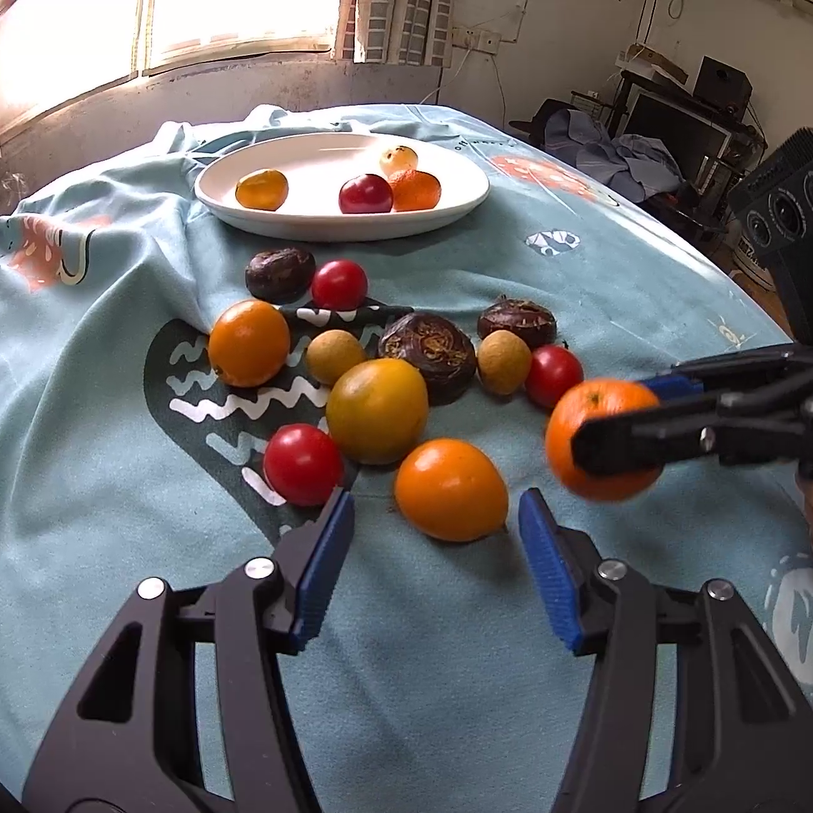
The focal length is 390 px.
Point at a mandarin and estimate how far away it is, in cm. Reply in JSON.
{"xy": [605, 401], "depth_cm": 11.4}
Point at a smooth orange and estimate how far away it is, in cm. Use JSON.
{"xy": [451, 489], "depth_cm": 11.8}
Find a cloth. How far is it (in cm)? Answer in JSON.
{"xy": [561, 263], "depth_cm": 27.8}
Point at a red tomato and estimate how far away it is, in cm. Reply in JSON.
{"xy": [302, 464], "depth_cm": 12.4}
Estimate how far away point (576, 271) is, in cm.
27.4
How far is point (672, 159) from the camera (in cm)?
98.0
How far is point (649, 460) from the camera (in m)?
0.095
